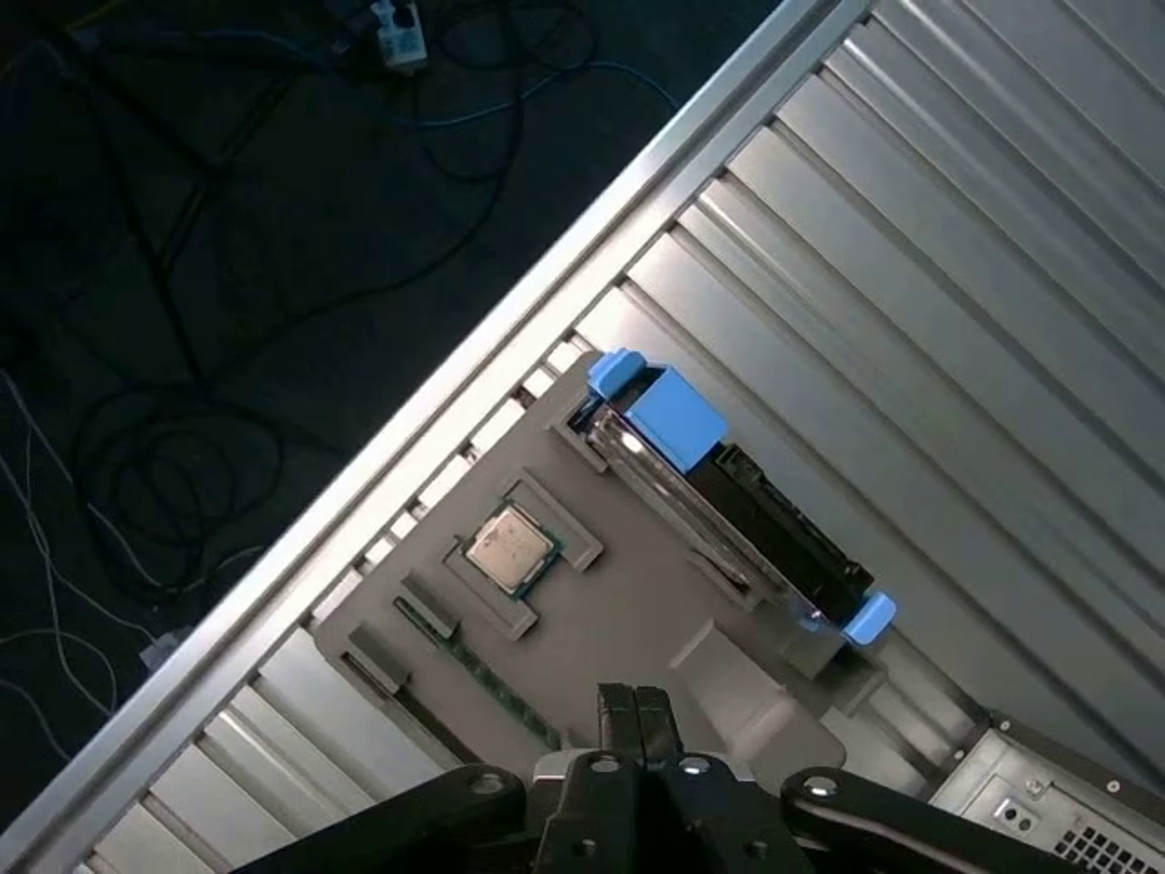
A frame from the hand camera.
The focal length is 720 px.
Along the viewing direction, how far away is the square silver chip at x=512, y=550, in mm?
Roughly 352 millimetres.
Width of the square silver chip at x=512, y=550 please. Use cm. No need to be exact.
4 centimetres or so.
